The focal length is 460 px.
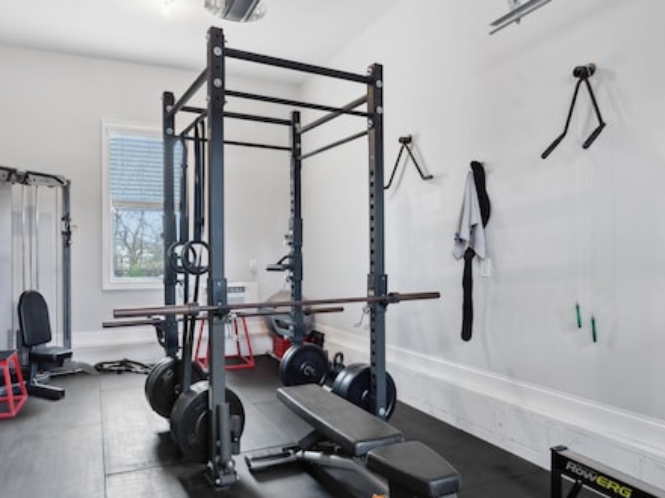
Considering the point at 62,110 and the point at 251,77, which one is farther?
the point at 251,77

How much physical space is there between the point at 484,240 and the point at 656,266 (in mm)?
1013

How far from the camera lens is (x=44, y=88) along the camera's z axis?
4680mm

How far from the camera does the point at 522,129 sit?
3.04m

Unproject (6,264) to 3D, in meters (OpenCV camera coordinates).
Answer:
(-3.36, 0.16, 4.37)

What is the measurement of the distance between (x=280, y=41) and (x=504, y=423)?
4.04m

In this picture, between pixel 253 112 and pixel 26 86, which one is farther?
pixel 253 112

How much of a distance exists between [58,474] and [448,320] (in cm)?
276

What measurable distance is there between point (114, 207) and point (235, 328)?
1.98 metres

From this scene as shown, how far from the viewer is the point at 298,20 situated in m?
4.38

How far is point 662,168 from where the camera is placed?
2366 mm

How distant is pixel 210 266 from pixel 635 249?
2.11 metres

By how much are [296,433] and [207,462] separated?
2.82 feet

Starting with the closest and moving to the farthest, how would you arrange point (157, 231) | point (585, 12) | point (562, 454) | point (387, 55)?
1. point (562, 454)
2. point (585, 12)
3. point (387, 55)
4. point (157, 231)

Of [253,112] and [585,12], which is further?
[253,112]

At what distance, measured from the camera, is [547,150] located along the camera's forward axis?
280 centimetres

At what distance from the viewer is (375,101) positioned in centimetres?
285

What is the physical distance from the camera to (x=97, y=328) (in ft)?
15.7

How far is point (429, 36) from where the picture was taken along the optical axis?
12.5ft

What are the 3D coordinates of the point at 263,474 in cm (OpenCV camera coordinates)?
(-40, 131, 258)

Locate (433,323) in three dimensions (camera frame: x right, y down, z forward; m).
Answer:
(0.76, 0.59, 3.68)

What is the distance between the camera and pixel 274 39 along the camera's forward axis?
4758mm

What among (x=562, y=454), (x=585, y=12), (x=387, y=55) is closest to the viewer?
(x=562, y=454)
